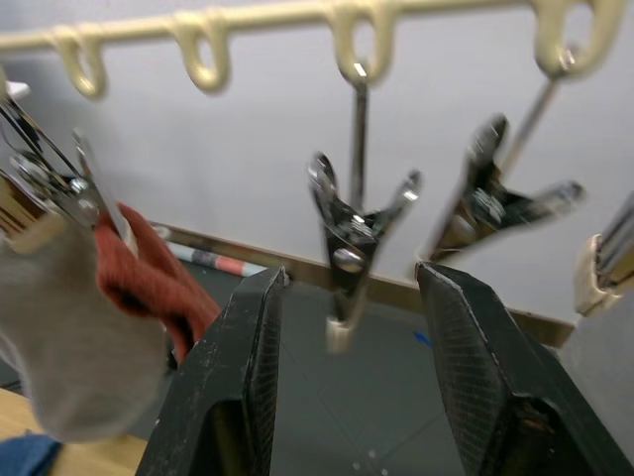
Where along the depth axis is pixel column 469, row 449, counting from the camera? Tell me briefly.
Approximately 7.2cm.
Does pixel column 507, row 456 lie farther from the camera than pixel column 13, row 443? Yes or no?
no
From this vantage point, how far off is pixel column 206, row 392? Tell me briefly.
6.1cm.
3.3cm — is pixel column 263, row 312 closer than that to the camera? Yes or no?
no
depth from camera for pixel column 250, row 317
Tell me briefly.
Roughly 7.4cm from the viewpoint.
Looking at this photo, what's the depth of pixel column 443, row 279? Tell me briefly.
The camera is 8.9cm from pixel column 443, row 279.
